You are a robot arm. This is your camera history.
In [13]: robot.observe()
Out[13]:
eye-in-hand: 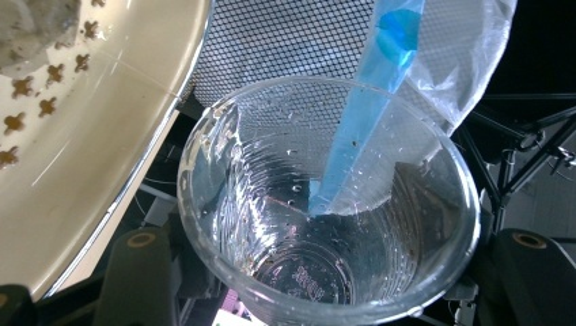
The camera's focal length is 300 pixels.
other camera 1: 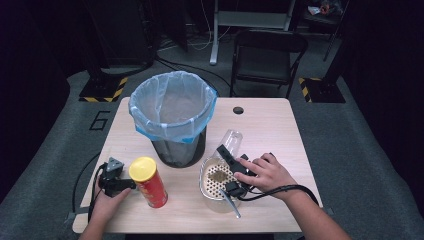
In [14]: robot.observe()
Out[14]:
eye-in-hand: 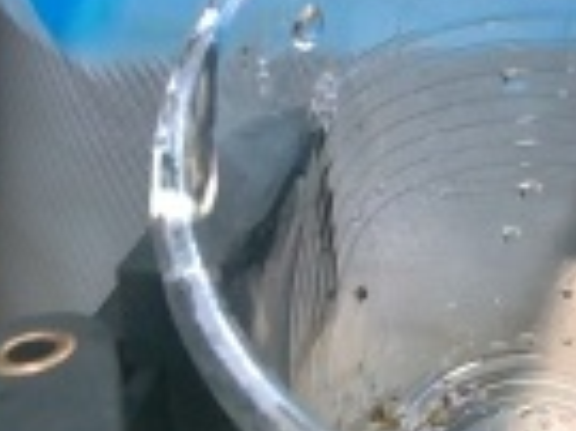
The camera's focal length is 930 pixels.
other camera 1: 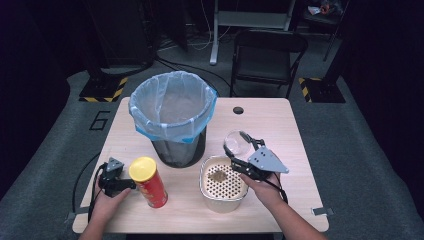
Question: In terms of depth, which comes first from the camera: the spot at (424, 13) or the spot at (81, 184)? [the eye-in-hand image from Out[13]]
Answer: It's the spot at (81, 184).

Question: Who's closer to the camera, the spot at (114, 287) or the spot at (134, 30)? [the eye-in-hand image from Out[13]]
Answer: Going with the spot at (114, 287).

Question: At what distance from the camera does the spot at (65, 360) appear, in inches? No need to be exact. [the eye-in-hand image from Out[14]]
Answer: Roughly 3 inches from the viewpoint.

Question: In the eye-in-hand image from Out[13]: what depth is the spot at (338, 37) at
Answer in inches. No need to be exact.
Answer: 7 inches from the camera.

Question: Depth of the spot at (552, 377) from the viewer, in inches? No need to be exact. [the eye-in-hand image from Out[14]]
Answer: Around 7 inches.

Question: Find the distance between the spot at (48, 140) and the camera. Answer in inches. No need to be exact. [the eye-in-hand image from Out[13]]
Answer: 4 inches, roughly.

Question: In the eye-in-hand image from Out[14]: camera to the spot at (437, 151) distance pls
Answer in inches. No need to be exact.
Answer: Looks like 6 inches.

